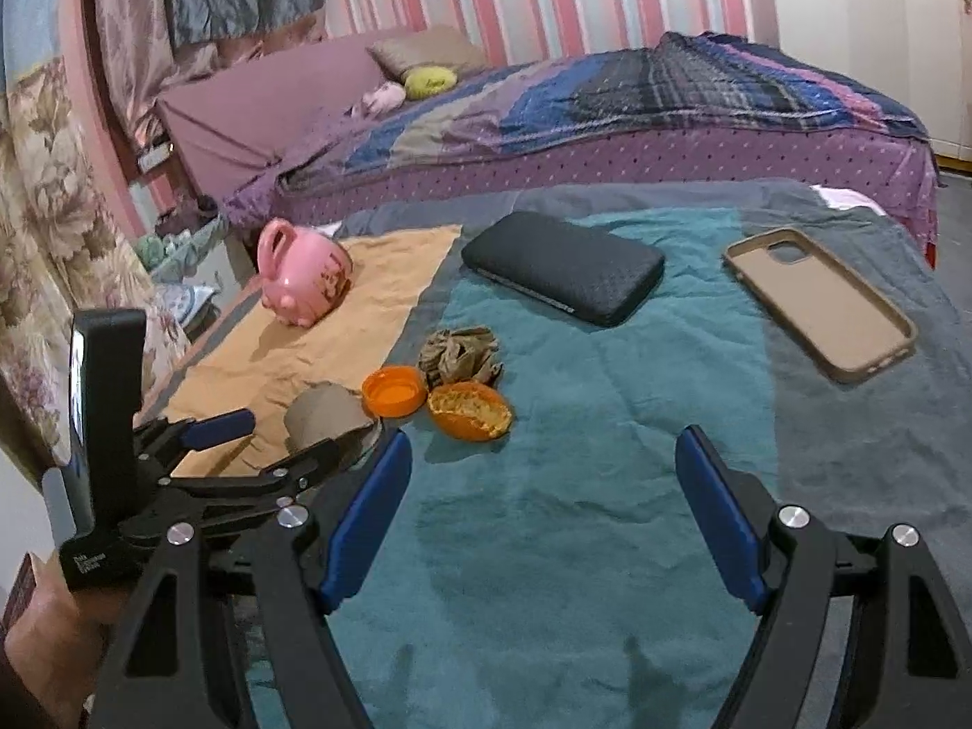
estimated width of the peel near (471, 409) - 43 millimetres
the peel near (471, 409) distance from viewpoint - 211 millimetres
